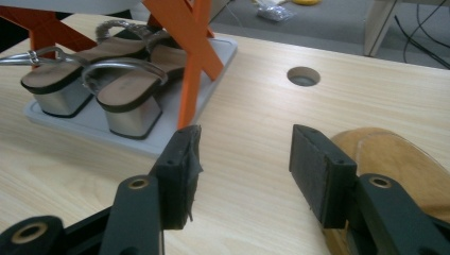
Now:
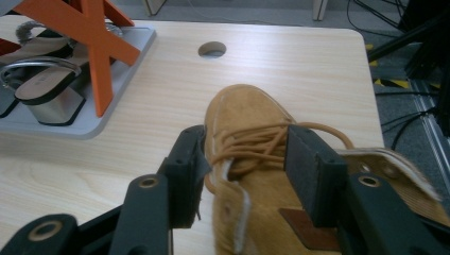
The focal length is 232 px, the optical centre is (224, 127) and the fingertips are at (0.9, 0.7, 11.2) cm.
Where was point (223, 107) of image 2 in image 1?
[366, 158]
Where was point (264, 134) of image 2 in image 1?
out of view
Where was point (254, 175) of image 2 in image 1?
out of view
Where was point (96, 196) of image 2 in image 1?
[171, 238]
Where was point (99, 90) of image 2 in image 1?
[186, 104]
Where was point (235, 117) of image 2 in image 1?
[393, 176]
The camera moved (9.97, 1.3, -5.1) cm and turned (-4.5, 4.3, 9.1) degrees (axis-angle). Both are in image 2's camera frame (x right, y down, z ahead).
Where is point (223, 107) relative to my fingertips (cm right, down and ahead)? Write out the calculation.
Same point in image 1: (366, 158)
Lens distortion: small
Corrected for the turn = (366, 158) rotated by (4.5, -4.3, -9.1) degrees = (344, 118)
Parallax in x = 344 - 223 = 121 px
Pixels from centre = 344 - 224 = 120 px
Depth = (focal length * move right - pixels from centre * move ahead) / parallax = (232 * 9.97 - 120 * (-5.1)) / 121 = (2313.04 - (-612)) / 121 = 2925.04 / 121 = 24.2 cm
Right of the camera = (x - centre x) * depth / focal length = (223 - 224) * 24.2 / 232 = -0.1 cm
Down from the camera = (y - centre y) * depth / focal length = (107 - 127) * 24.2 / 232 = -2.1 cm
Offset = (right, down, depth) - fingertips = (-0.1, -2.1, 24.2) - (0.9, 0.7, 11.2) = (-1.0, -2.8, 13.0) cm
Would closing now pinch that exact spot? no
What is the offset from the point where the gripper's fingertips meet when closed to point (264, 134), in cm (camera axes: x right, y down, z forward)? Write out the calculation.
Same point in image 1: out of view, so can't triangulate
Depth by eye: about 18.9 cm
Right of the camera = (x - centre x) * depth / focal length = (264 - 224) * 18.9 / 232 = 3.3 cm
Down from the camera = (y - centre y) * depth / focal length = (134 - 127) * 18.9 / 232 = 0.6 cm
Offset = (right, down, depth) - fingertips = (3.3, 0.6, 18.9) - (0.9, 0.7, 11.2) = (2.4, -0.1, 7.7) cm
Would closing now pinch that exact spot? no
